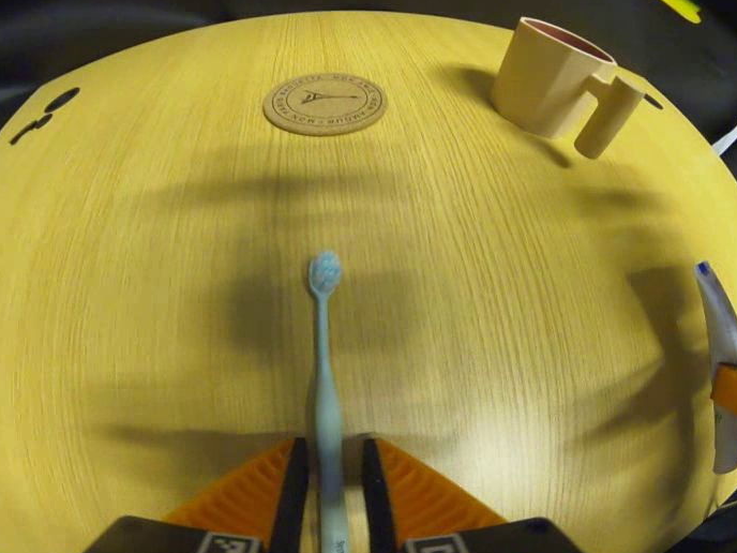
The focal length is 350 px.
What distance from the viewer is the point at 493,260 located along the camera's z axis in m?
0.187

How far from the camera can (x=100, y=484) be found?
10.9 cm

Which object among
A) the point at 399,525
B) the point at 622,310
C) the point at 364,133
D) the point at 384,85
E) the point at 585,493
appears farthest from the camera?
the point at 384,85

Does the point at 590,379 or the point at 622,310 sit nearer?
the point at 590,379

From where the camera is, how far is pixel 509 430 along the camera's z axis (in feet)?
0.476

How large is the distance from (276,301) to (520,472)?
0.527ft

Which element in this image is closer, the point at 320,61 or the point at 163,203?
the point at 163,203

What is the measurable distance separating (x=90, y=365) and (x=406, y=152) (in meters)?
0.246

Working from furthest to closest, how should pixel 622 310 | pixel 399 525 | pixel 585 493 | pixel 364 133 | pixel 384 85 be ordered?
pixel 384 85
pixel 364 133
pixel 622 310
pixel 585 493
pixel 399 525

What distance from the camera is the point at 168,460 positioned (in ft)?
0.409

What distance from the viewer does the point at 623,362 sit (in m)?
0.165

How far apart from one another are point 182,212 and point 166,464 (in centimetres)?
16.2

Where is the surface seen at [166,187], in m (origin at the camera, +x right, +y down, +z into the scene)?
(-0.130, -0.070, 0.191)

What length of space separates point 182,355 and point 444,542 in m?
0.148

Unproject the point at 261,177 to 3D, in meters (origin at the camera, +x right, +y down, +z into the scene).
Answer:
(-0.065, -0.071, 0.199)

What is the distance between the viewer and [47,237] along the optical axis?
16.7 centimetres

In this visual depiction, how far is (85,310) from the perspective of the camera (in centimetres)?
15.1

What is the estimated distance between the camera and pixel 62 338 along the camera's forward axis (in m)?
0.141

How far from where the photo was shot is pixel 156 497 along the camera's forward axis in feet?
0.373

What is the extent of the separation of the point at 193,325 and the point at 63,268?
0.115 meters

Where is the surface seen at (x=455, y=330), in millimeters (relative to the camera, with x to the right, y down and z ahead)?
(44, 30, 167)

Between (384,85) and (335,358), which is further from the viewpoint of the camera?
(384,85)

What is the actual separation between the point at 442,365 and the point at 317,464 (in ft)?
0.258
